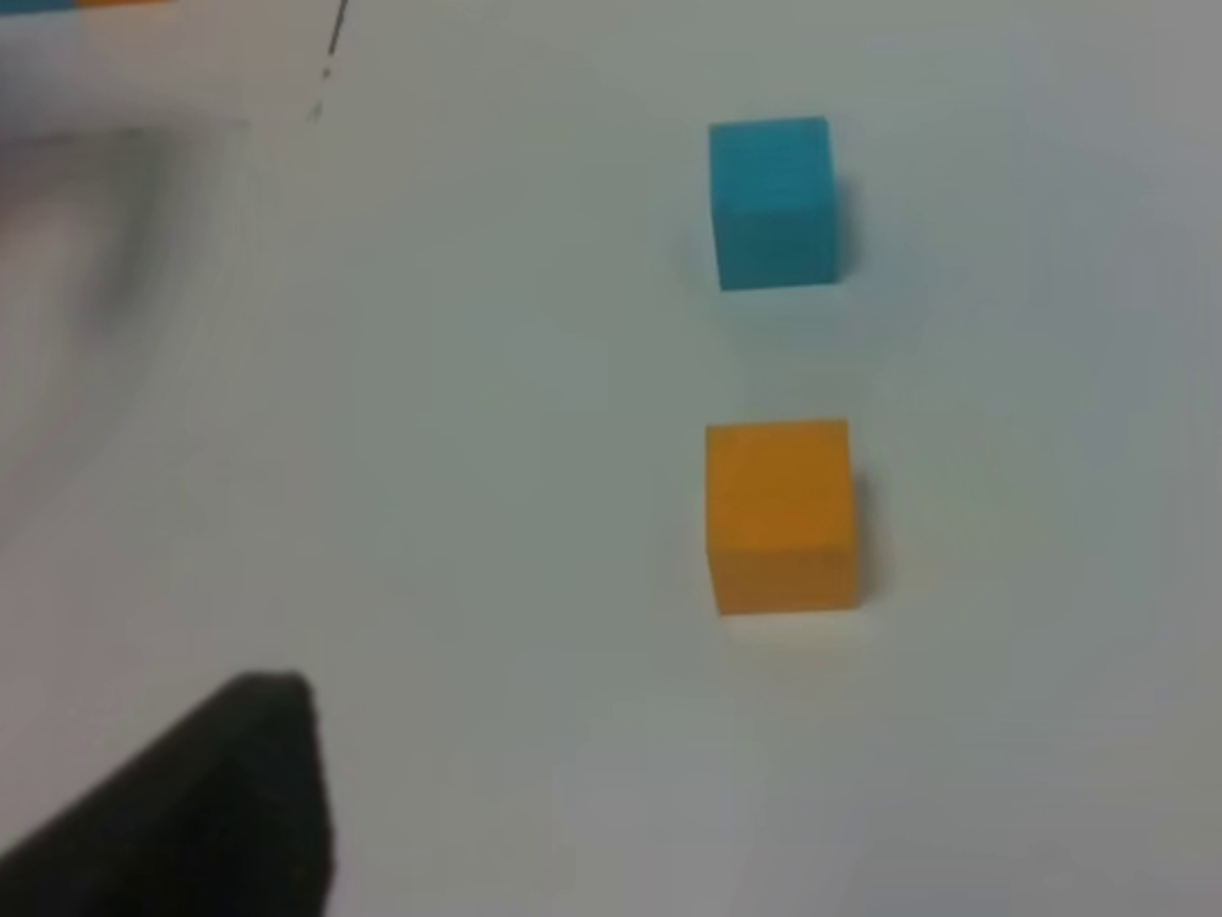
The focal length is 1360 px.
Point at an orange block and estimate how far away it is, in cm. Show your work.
Position in the image: (778, 477)
Opposite edges: (775, 425), (786, 610)
Apparent size = sqrt((786 - 775)^2 + (610 - 425)^2) = 185 px
Real size ≈ 5.1 cm
Depth = focal length * real size / apparent size = 1360 * 5.1 / 185 = 37.5 cm
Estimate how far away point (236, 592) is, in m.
0.40
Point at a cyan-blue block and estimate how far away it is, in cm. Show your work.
Position in the image: (773, 181)
Opposite edges: (769, 120), (780, 285)
Apparent size = sqrt((780 - 769)^2 + (285 - 120)^2) = 165 px
Real size ≈ 5.4 cm
Depth = focal length * real size / apparent size = 1360 * 5.4 / 165 = 44.5 cm
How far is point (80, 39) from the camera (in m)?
0.57
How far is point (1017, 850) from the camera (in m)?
0.34
